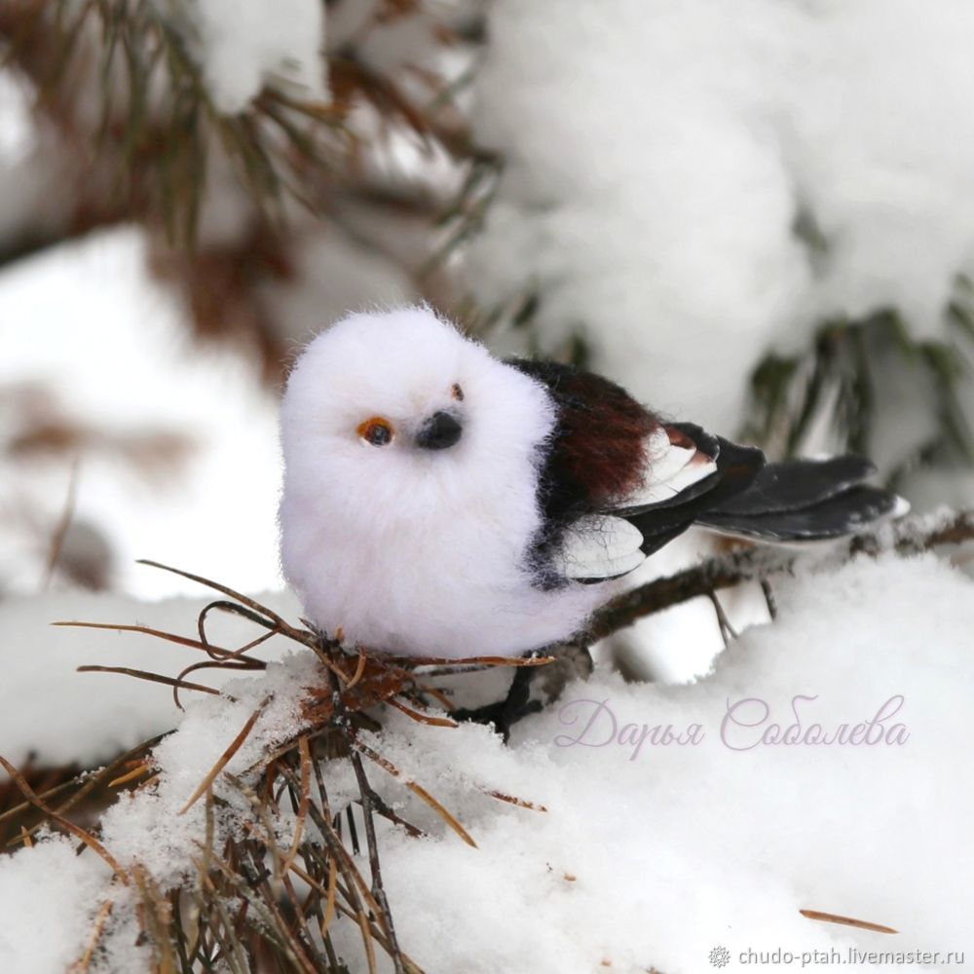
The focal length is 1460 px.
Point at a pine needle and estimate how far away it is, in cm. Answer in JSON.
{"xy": [225, 757], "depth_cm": 24.9}
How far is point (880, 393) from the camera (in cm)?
35.5
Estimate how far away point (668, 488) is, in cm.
31.0
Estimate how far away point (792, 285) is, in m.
0.336
